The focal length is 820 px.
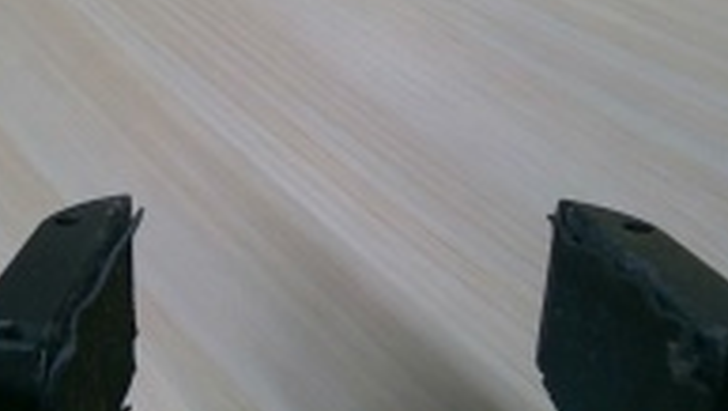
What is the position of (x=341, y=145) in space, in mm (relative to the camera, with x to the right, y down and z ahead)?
(-5, -12, 160)

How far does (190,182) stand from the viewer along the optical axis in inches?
6.43

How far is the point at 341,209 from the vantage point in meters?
0.154

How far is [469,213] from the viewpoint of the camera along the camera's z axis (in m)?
0.149

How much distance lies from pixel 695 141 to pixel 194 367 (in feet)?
0.313

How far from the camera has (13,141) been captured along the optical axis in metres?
0.178

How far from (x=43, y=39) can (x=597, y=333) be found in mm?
152

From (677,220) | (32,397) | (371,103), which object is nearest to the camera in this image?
(32,397)

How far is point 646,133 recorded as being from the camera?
0.150m

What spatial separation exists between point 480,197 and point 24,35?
119 millimetres

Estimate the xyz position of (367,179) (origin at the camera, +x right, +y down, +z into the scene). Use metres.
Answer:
(0.000, -0.005, 0.156)

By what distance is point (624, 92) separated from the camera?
15.4 cm

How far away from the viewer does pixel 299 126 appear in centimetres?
16.4

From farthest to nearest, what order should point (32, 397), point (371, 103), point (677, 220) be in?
point (371, 103), point (677, 220), point (32, 397)

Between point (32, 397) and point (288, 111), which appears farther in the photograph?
point (288, 111)

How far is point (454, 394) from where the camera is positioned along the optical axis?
0.136 m

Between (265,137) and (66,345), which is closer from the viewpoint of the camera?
(66,345)

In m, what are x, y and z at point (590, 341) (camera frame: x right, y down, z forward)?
(0.024, 0.015, 0.093)

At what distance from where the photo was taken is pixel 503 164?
0.152 meters

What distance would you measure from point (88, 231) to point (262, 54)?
9.3 cm

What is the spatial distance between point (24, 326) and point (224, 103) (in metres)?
0.107

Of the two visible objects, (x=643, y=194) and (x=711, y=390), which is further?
(x=643, y=194)

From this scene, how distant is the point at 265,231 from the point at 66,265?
0.250 feet
